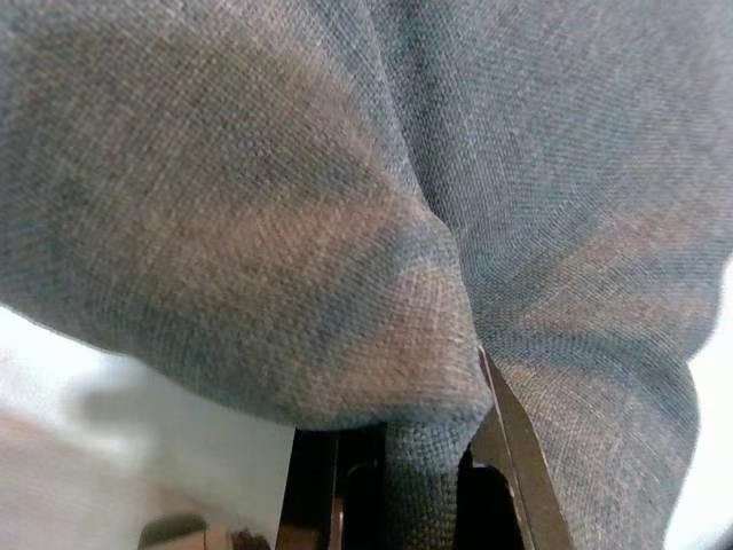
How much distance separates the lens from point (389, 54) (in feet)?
0.243

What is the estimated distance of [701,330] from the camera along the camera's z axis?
0.107m

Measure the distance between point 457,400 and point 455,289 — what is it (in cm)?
1.5

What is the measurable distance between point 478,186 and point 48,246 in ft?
0.227

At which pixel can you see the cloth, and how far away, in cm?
[431, 460], 6.0 cm

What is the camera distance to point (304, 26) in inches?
2.45

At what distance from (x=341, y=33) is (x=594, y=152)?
6.0cm

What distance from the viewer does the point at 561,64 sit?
0.082m

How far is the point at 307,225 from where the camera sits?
0.196 feet

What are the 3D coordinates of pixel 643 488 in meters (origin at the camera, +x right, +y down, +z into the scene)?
(0.057, 0.045, 0.097)

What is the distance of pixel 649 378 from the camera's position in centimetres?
10.6

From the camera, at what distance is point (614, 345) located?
0.107 metres

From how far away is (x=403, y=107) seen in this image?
0.076 metres

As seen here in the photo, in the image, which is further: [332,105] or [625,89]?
[625,89]

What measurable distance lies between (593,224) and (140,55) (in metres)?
0.095

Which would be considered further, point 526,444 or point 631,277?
point 631,277

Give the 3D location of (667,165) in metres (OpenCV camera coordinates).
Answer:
(0.065, -0.024, 0.103)
